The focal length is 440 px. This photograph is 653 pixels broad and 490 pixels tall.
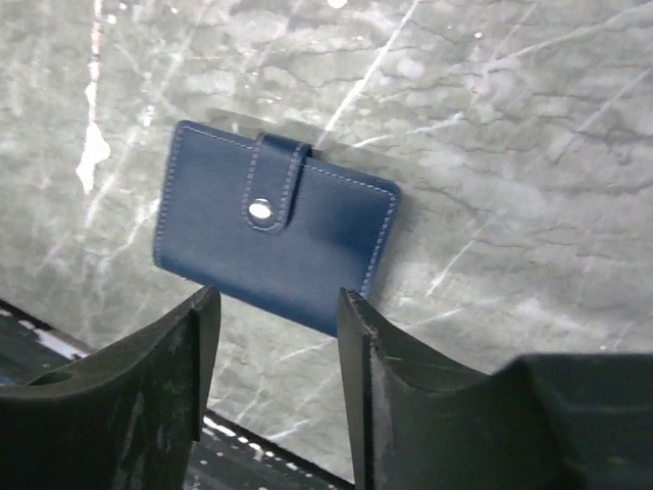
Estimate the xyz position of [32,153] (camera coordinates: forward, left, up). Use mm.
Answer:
(244, 171, 53)

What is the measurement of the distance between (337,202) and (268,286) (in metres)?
0.05

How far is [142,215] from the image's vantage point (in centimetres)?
23.3

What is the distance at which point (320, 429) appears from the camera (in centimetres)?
23.7

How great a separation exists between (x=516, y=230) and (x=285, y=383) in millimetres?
137

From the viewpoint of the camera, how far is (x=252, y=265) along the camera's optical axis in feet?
0.65

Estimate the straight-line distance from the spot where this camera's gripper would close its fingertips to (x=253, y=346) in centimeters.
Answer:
9.6

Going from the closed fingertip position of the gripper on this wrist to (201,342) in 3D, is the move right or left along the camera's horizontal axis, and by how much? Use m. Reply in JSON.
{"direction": "left", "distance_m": 0.018}

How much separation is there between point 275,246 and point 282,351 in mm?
66

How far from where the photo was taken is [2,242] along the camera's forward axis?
0.898 ft

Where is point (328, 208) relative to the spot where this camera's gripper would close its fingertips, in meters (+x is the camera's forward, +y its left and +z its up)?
(0.035, -0.017, 0.033)

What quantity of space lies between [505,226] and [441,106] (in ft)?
0.17

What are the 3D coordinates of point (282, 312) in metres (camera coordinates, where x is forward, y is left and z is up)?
(0.204, 0.021, -0.031)

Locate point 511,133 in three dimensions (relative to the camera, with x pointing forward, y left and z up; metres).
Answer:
(0.169, -0.069, 0.042)

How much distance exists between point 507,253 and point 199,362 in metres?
0.13

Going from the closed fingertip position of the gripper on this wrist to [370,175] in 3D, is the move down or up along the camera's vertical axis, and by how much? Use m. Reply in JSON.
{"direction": "up", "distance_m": 0.046}

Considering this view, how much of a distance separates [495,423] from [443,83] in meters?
0.15

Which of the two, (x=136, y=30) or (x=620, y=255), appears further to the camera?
(x=136, y=30)

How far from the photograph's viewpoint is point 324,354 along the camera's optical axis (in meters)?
0.22

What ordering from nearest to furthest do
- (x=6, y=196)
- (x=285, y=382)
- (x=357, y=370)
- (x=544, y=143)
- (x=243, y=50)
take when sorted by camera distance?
1. (x=357, y=370)
2. (x=544, y=143)
3. (x=243, y=50)
4. (x=285, y=382)
5. (x=6, y=196)

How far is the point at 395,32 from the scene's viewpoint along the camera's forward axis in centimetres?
17.0

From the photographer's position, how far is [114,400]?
0.06 metres

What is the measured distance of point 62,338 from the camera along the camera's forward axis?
0.924 feet

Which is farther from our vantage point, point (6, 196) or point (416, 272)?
point (6, 196)

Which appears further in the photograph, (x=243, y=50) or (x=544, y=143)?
(x=243, y=50)

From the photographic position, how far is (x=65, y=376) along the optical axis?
73 mm

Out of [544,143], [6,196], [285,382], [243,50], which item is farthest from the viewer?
[6,196]
